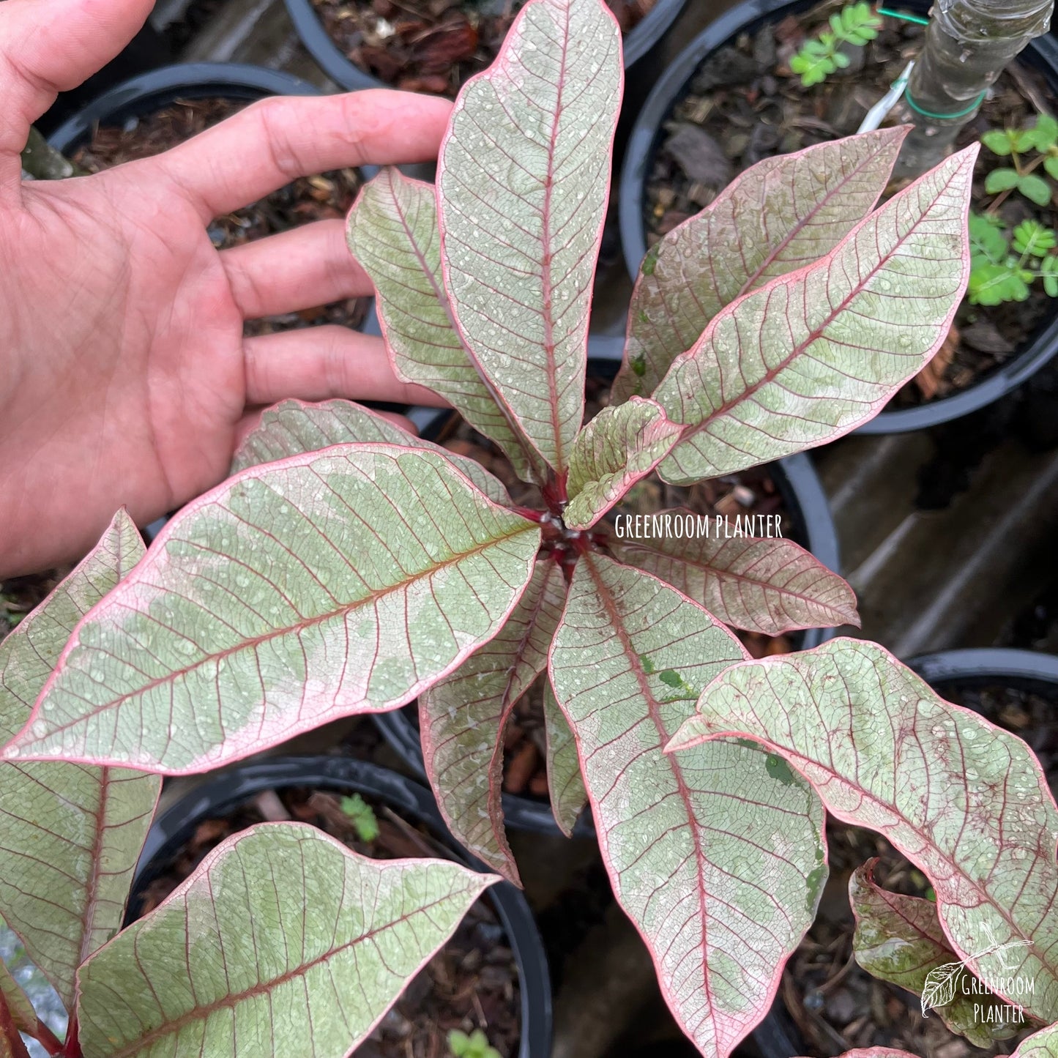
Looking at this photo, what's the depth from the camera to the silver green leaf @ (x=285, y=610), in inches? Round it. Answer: Roughly 12 in.
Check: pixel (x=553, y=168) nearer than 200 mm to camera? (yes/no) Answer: No.
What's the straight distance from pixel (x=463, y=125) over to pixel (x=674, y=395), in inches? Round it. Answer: Close to 4 in.
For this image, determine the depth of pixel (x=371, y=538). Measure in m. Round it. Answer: That's 0.31 m.
